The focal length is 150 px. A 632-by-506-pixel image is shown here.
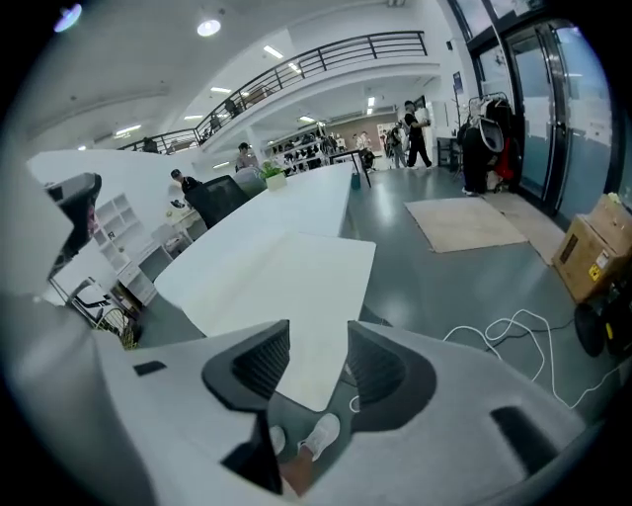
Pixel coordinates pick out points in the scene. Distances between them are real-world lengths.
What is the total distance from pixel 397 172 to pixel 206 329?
4.208m

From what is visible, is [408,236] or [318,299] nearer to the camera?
[318,299]

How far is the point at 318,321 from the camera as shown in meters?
0.139

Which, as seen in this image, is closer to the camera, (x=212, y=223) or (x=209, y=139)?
(x=212, y=223)

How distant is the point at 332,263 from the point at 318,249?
0.042 meters

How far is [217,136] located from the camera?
3.585 m

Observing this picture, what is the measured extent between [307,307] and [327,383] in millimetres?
76

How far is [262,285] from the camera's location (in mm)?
197

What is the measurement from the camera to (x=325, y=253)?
0.220 meters

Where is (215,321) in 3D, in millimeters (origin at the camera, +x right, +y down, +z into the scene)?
(-135, 96, 163)

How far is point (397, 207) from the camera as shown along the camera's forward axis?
1.752 metres

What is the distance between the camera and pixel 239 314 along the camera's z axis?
164 mm

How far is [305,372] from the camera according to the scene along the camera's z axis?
4.20 inches

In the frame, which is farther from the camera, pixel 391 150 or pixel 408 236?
pixel 391 150

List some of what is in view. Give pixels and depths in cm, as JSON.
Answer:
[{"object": "notebook", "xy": [316, 295], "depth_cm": 16.4}]

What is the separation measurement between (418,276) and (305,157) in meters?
4.652

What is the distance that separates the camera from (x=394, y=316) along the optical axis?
74.9 centimetres

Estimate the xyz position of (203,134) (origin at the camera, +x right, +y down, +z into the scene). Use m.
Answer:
(-4.119, -4.136, 3.767)
